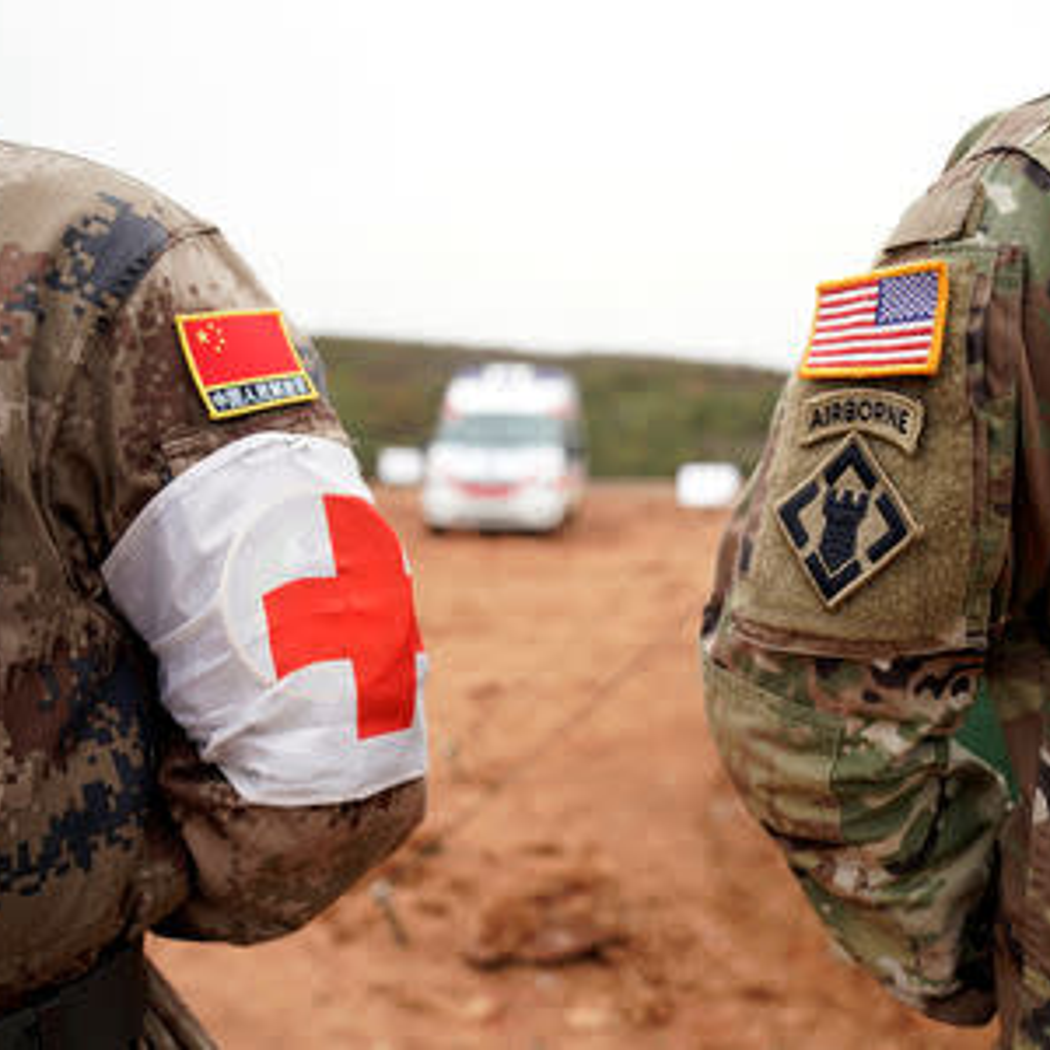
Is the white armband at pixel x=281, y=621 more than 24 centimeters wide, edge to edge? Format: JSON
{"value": false}

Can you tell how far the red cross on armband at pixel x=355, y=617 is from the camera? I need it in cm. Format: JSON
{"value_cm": 76.7}

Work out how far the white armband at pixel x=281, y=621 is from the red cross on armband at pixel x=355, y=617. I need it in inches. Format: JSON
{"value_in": 1.6}

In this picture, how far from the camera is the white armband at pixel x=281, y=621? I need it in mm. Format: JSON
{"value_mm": 741}

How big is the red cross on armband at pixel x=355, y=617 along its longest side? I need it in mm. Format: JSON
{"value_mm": 122}

